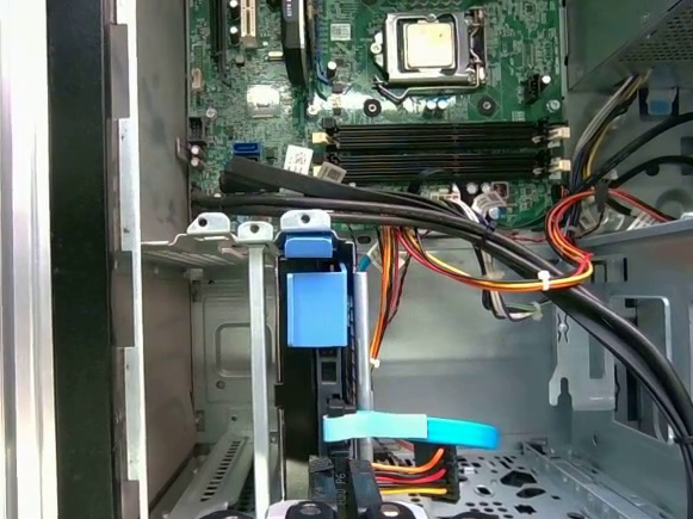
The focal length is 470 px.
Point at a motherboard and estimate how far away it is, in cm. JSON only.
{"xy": [356, 92], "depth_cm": 30.8}
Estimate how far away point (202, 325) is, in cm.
31.9
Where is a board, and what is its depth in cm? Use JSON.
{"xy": [523, 29], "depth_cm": 30.9}
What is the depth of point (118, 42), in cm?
15.6
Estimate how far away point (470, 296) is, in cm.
32.5
